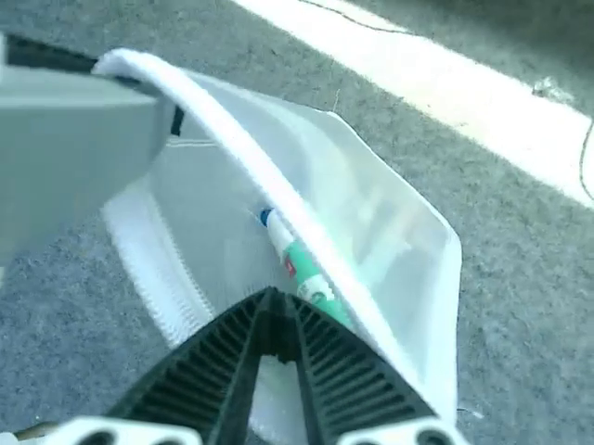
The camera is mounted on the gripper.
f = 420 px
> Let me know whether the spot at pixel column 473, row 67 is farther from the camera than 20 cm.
Yes
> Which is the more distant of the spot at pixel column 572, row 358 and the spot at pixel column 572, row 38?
The spot at pixel column 572, row 38
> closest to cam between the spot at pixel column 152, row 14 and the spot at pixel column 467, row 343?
The spot at pixel column 467, row 343
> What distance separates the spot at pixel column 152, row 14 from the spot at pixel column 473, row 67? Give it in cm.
Approximately 26.9 cm
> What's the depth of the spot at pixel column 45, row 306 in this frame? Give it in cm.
Approximately 27.9 cm
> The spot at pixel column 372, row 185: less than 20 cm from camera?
No
